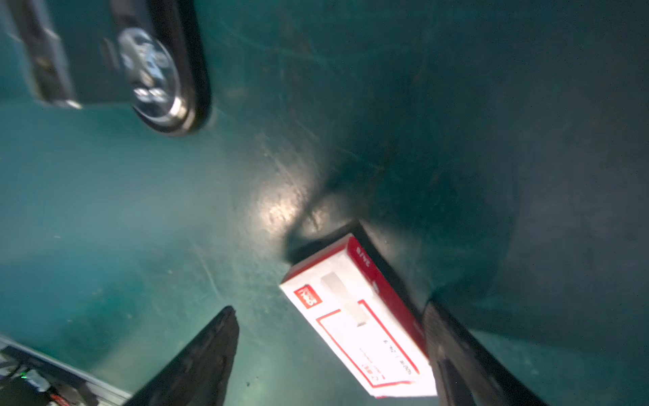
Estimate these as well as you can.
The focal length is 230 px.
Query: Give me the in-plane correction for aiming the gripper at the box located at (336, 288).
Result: Shift it 5 millimeters right and 13 millimeters up.
